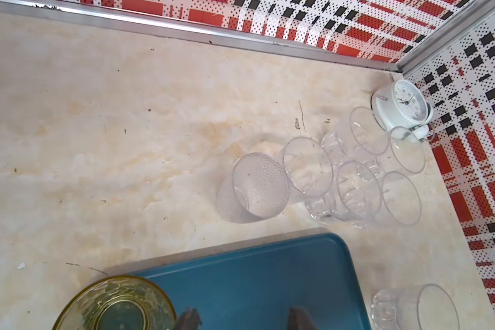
[request] Is the clock neither left of the centre nor in the exact middle of the photo?
[reply] yes
[request] If a marble started at the clock and rolled straight toward the right edge of the photo, would it cross the photo's centre line?
[reply] no
